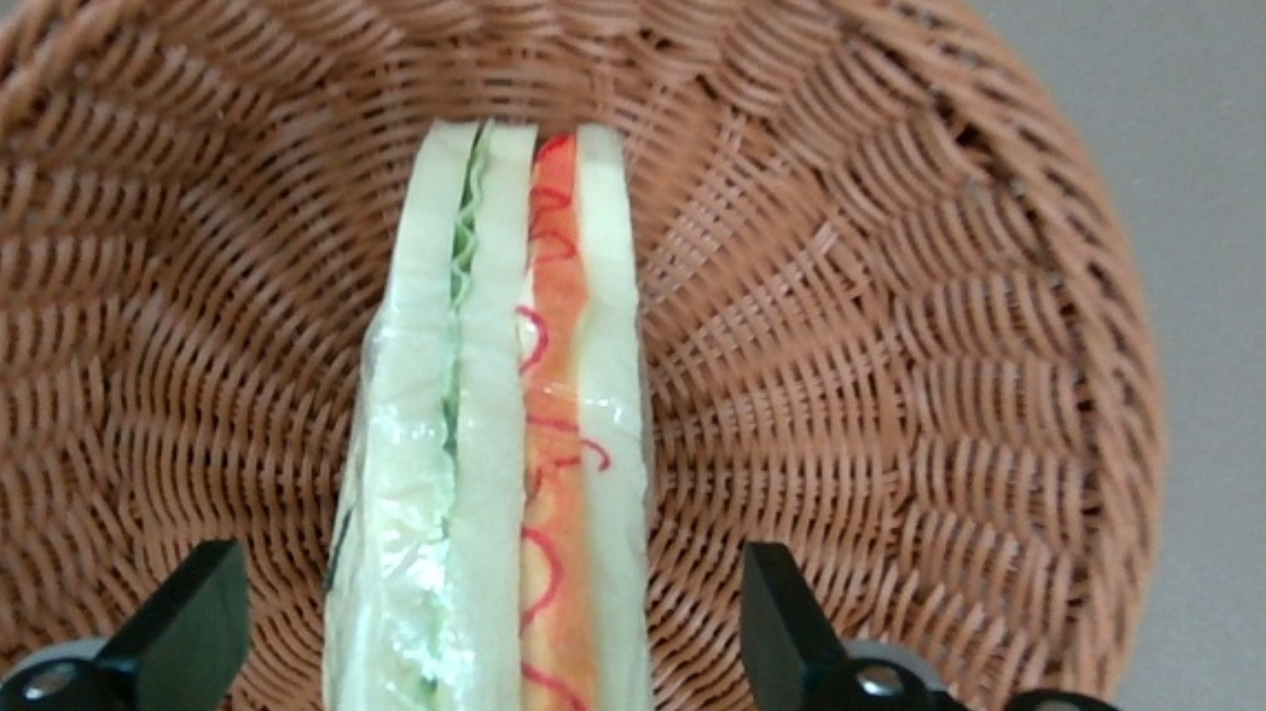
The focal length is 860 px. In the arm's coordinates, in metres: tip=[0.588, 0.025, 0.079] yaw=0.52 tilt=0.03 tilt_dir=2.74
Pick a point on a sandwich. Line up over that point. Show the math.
Sandwich: pixel (493, 471)
Going straight down, the gripper lands at: (501, 557)
Error right in the picture ~ 0.000 m
Error up in the picture ~ 0.023 m
Picture right, in the arm's axes = (cos(yaw), sin(yaw)) = (cos(0.52), sin(0.52)) = (0.868, 0.497)
Picture up, in the arm's axes = (-sin(yaw), cos(yaw)) = (-0.497, 0.868)
Move = error right * picture right + error up * picture up = 0.000 * (0.868, 0.497) + 0.023 * (-0.497, 0.868) = (-0.011, 0.020) m
New position = tip + move = (0.588, 0.025) + (-0.011, 0.020) = (0.577, 0.045) m
Distance to move = sqrt((-0.011)**2 + 0.020**2) = 0.023 m
Already lined up (within 0.02 m)? 0.023 >= 0.02, so no
